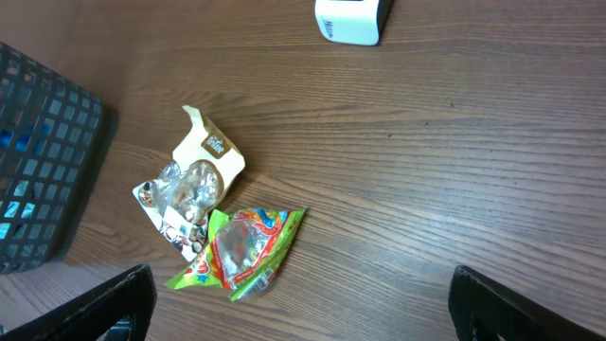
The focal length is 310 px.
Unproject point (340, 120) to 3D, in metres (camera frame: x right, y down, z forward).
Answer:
(0.056, -0.067, 0.424)

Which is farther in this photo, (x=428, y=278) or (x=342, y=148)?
(x=342, y=148)

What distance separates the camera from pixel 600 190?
0.29 meters

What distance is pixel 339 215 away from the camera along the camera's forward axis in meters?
0.39

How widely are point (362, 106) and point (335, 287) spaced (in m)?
0.24

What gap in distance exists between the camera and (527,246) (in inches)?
11.97

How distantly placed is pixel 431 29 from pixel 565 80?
0.16 m

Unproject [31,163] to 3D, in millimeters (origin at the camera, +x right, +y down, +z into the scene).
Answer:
(-444, -9, 503)

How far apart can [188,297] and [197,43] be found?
1.510 feet

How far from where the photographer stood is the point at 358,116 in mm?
415

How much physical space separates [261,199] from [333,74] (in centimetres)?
21.0

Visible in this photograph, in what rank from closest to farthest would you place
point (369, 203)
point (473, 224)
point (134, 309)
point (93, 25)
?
1. point (134, 309)
2. point (473, 224)
3. point (369, 203)
4. point (93, 25)

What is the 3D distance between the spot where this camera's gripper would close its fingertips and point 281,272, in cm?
32.8

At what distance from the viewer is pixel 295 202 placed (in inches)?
16.61

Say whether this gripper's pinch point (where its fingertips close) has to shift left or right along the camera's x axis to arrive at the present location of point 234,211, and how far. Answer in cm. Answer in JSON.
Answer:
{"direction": "left", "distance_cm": 9.8}

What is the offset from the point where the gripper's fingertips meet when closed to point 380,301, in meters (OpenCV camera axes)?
(0.091, 0.116, 0.254)

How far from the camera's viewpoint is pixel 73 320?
63 mm

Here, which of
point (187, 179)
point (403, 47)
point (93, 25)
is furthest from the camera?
point (93, 25)

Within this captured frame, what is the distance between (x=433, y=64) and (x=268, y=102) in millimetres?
241

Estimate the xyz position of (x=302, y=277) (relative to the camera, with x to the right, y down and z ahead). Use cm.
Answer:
(0.3, 13.8, 39.3)

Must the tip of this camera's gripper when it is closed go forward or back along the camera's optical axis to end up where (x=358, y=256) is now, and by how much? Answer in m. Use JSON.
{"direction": "forward", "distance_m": 0.275}

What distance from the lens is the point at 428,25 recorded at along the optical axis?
406 millimetres

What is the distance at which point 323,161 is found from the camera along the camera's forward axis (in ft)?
1.38

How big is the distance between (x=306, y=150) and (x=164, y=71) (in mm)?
377

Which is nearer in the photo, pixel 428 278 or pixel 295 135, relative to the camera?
pixel 428 278

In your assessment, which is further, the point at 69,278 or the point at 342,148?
the point at 69,278

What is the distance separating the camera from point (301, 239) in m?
0.41
